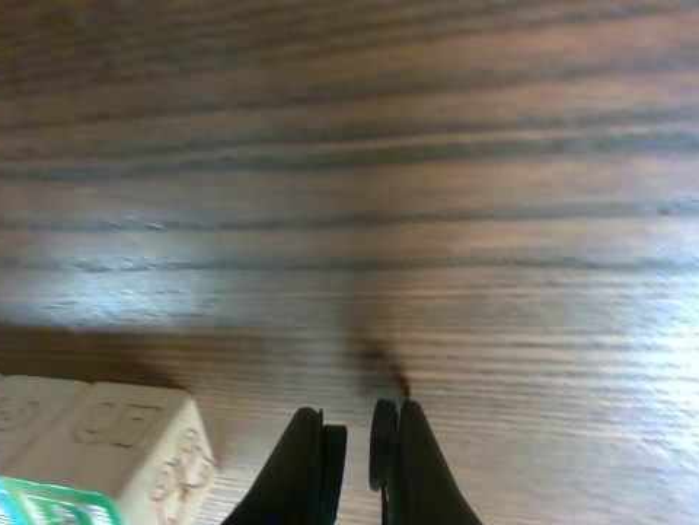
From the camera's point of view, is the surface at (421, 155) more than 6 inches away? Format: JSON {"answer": false}
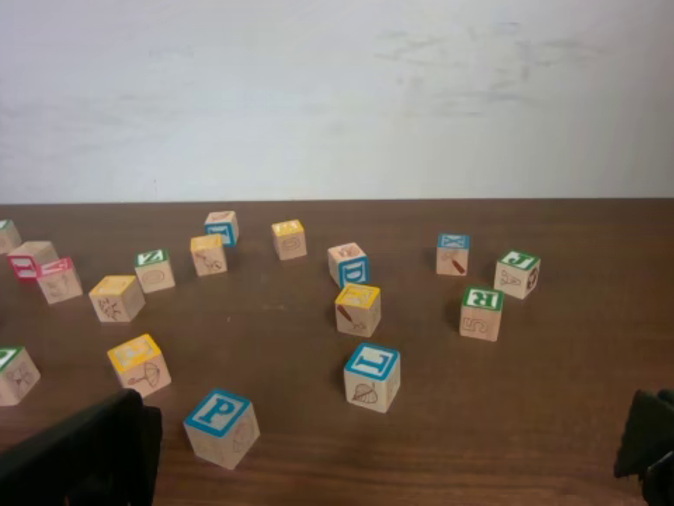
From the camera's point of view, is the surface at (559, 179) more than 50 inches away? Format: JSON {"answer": false}
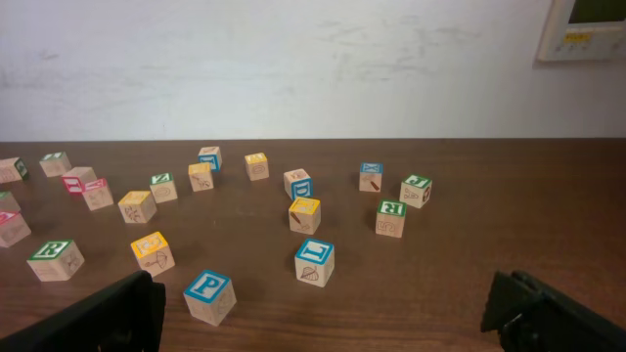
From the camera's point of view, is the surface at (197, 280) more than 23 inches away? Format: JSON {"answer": false}
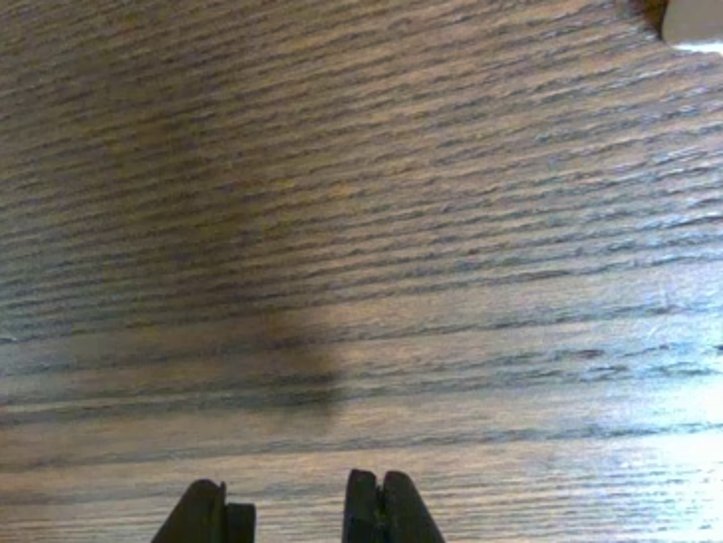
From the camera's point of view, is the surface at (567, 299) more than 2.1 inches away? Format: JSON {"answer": true}
